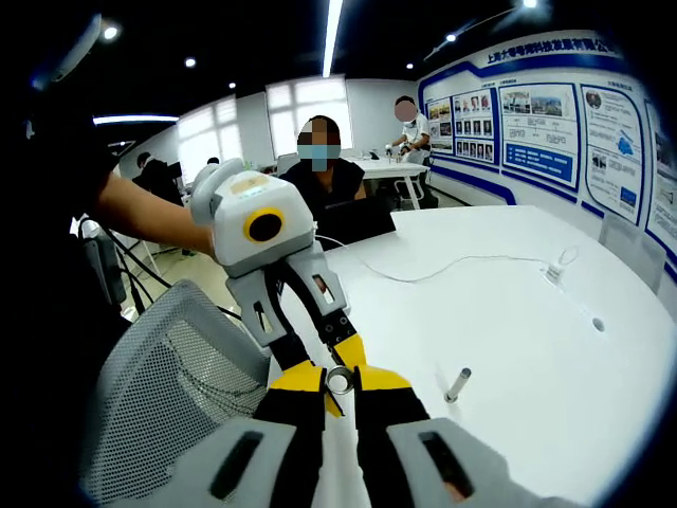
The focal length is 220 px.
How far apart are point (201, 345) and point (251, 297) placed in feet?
0.457

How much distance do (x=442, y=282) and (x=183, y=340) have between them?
0.430 metres

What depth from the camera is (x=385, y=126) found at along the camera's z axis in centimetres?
389.9

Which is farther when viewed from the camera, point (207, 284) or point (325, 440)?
point (207, 284)

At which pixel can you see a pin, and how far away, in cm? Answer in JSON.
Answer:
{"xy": [458, 384], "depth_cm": 18.4}

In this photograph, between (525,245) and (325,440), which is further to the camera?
(525,245)

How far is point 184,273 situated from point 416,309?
280.5 cm

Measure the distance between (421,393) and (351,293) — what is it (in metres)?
0.222

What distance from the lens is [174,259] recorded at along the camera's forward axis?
268.0 centimetres

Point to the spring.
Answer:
(339, 379)

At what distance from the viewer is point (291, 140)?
395.7cm

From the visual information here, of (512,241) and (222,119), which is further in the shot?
(222,119)

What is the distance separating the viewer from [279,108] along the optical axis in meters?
3.602

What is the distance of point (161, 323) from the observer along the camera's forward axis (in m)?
0.176

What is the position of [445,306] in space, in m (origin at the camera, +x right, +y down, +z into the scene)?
(0.175, 0.074, 0.343)

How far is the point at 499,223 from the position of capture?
62.5cm

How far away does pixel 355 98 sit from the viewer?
361.6 cm

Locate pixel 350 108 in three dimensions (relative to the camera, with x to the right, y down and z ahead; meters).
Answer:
(0.170, -3.087, 3.709)

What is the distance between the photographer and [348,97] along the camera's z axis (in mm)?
3598
